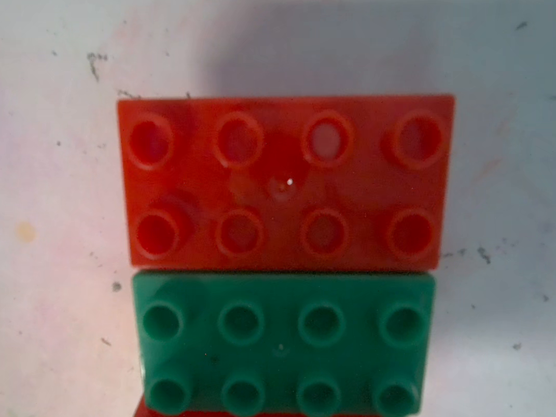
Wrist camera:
- How much distance separates the camera from point 555,379?
[a] 0.12 m
[b] 0.07 m
- a
- In this picture, how far from the camera is point 105,60?
[a] 0.18 m
[b] 0.10 m
- b
- need distance point 471,239 to point 555,379
[a] 0.04 m
[b] 0.06 m
- b
- distance point 465,394 and point 191,68
[a] 0.08 m
[b] 0.05 m
[c] 0.13 m
[d] 0.03 m
- c
- Is point 465,394 less than 0.19 m from the camera?
[a] No
[b] Yes
- b
- Depth reading at point 191,68?
[a] 0.19 m
[b] 0.10 m
- b
